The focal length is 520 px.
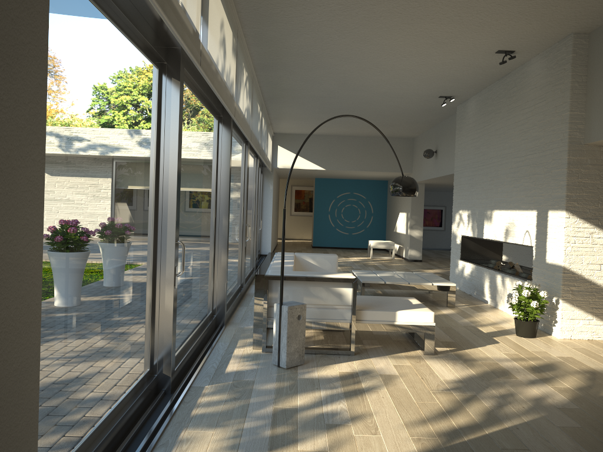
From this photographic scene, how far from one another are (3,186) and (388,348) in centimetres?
393

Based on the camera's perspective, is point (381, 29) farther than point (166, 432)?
Yes

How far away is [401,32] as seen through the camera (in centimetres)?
535

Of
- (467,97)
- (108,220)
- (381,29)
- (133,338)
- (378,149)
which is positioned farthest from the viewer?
(378,149)

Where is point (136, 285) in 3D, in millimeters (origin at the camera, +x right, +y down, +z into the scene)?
(-945, 382, 2999)

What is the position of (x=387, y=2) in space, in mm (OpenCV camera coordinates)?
(752, -1907, 4582)

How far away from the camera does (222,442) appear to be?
267 centimetres

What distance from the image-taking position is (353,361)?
420 cm

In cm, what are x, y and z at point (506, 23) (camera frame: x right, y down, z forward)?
(195, -187, 498)

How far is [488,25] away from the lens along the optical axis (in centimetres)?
505

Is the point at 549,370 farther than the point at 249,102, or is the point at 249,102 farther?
the point at 249,102

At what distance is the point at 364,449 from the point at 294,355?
1.39 metres

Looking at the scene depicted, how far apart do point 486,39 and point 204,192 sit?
132 inches

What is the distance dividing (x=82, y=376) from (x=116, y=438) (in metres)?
0.54

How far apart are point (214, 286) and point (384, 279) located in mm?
2673

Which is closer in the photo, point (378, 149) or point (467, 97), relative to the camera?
point (467, 97)

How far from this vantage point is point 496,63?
20.7ft

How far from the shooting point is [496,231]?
22.8ft

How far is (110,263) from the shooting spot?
101 inches

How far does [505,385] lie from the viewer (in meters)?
3.72

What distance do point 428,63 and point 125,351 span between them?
201 inches

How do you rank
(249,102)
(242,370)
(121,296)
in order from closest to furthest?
(121,296) → (242,370) → (249,102)

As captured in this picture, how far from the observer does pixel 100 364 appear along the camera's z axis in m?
2.47
